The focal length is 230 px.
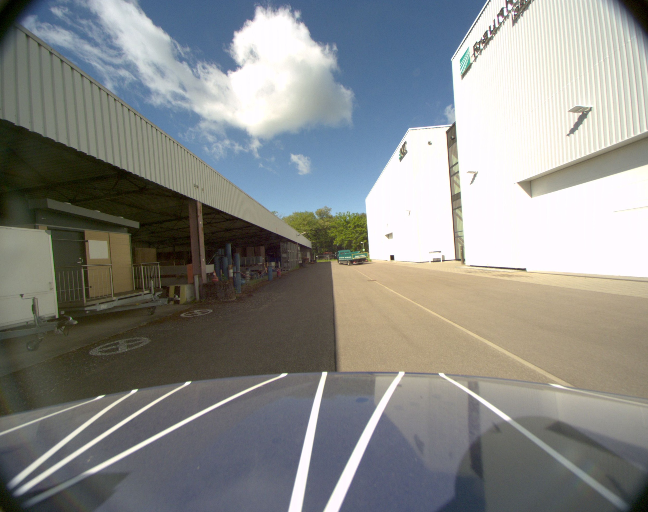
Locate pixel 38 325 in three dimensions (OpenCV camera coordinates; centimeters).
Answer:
(-564, 131, 447)

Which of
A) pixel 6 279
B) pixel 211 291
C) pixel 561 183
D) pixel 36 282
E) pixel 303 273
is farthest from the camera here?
pixel 303 273

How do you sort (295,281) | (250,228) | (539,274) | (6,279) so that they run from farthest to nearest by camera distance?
(250,228) > (295,281) > (539,274) > (6,279)

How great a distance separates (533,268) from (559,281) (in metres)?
2.68

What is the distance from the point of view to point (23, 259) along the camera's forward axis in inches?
178

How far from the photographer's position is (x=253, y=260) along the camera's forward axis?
18.9m

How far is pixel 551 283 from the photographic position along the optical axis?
27.8 ft

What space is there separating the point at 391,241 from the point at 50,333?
36953 millimetres

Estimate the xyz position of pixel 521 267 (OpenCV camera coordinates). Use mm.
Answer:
(9688, 456, 11247)

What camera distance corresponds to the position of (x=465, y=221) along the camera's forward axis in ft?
50.9

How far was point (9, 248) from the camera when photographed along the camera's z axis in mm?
4365

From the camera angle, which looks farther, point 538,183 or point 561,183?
point 538,183

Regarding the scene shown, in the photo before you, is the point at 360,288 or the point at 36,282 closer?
the point at 36,282

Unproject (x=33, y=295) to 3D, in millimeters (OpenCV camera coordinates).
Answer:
(-5927, 757, 4615)

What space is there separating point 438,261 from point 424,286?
51.3 ft

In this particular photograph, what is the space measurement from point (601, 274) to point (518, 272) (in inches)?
127

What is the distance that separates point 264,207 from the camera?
1754cm

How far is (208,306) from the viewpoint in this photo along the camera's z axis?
26.9 ft

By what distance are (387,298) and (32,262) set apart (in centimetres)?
938

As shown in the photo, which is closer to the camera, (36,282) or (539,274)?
(36,282)

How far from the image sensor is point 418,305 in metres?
7.31

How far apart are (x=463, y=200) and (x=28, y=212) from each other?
1958 centimetres

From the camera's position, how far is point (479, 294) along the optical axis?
8.00m
